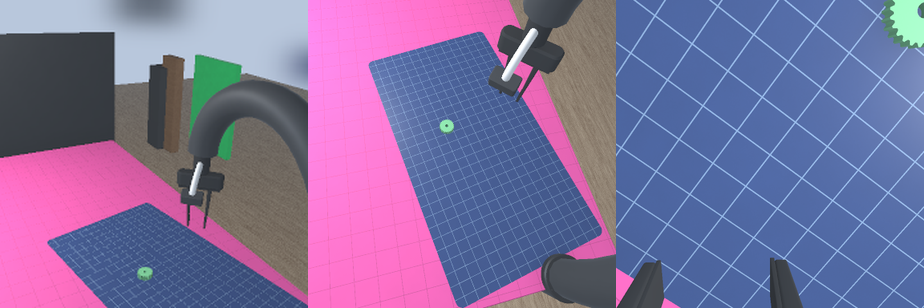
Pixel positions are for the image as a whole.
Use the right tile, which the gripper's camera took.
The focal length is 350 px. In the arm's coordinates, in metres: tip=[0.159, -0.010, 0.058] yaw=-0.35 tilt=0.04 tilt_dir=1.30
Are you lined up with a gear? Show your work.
Gear: at (916, 27)
Where the gripper would land: (728, 186)
Error right in the image: about 0.102 m
Error up in the image: about 0.091 m
Image right, in the arm's axes = (cos(yaw), sin(yaw)) = (cos(-0.35), sin(-0.35)) = (0.939, -0.343)
Image up, in the arm's axes = (-sin(yaw), cos(yaw)) = (0.343, 0.939)
Move = error right * image right + error up * image up = 0.102 * (0.939, -0.343) + 0.091 * (0.343, 0.939) = (0.127, 0.050) m
Goal = tip + move = (0.159, -0.010) + (0.127, 0.050) = (0.286, 0.040) m
Length of the move = sqrt(0.127^2 + 0.050^2) = 0.136 m
Lined up (within 0.02 m)? 0.136 >= 0.02, so no
